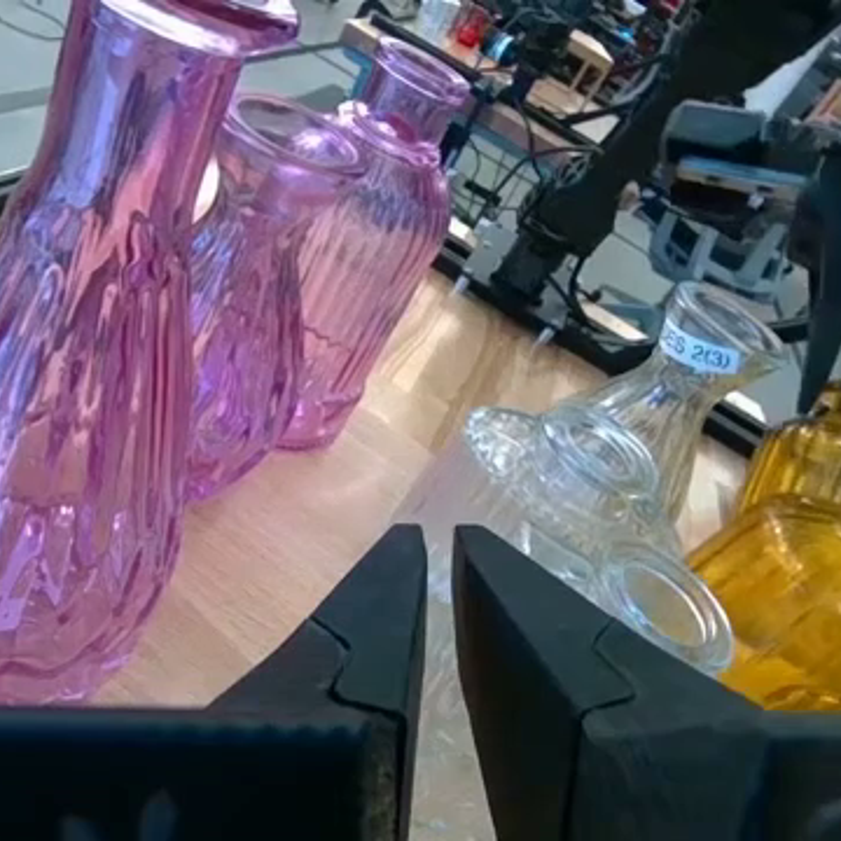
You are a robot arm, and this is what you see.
how far ahead of the gripper tips is the pink vases near (x=92, y=372) along its axis
Report lengths in centimetres.

2.5 cm.

Would you say the pink vases near (x=92, y=372) is left or right of the gripper?

Left.

How far vertically does the pink vases near (x=92, y=372) sit from the gripper's forward line, in the gripper's own frame? Report lengths in centimetres.

Up: 2.1 cm.

